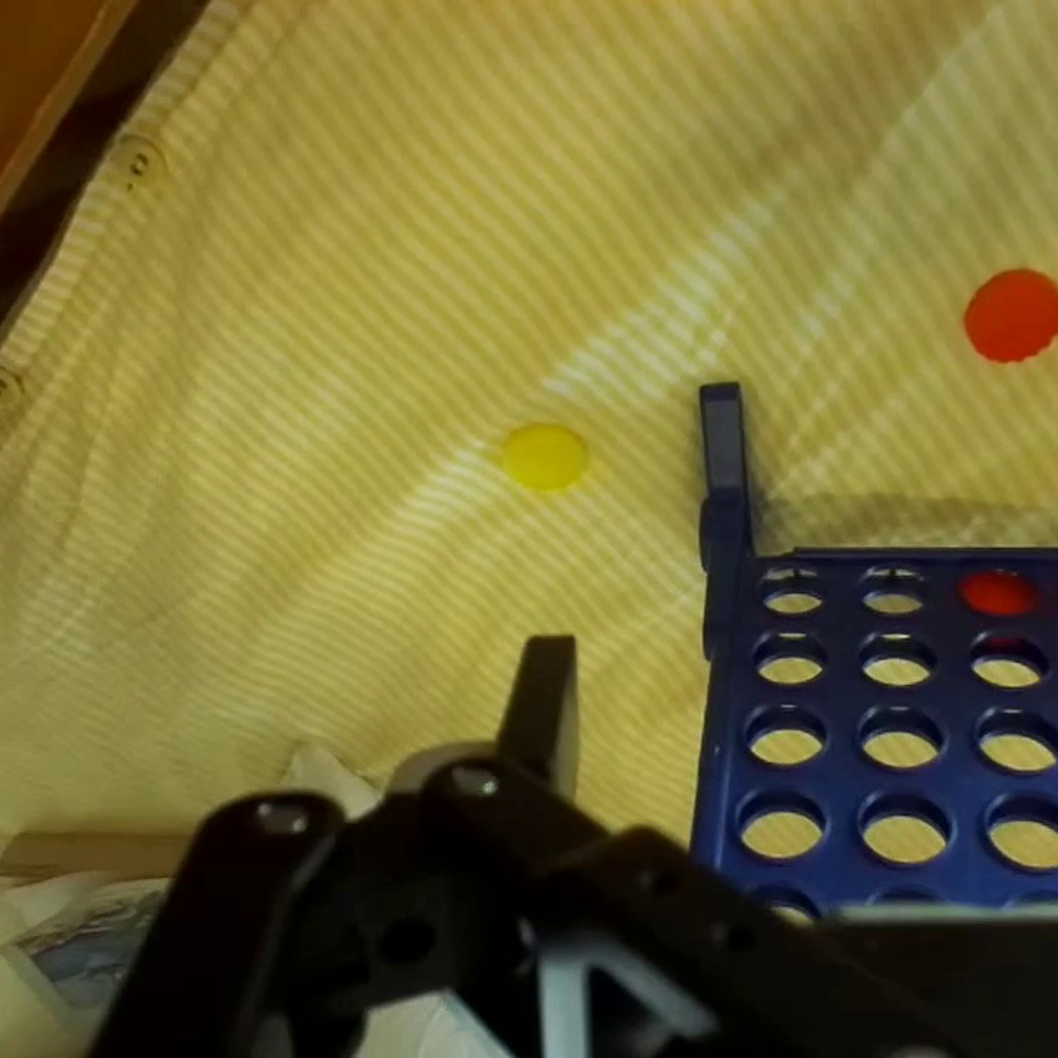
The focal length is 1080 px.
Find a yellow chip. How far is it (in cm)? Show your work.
Position in the image: (544, 459)
Endpoints: (507, 433), (581, 479)
Size in pixels = √((581 - 507)² + (479 - 433)²) = 87 px
True size ≈ 3.3 cm
Distance from the camera = focal length · true size / size in pixels = 1080 · 3.3 / 87 = 41.0 cm
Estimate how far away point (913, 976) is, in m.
0.09
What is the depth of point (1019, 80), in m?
0.31
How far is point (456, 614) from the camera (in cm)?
46.7
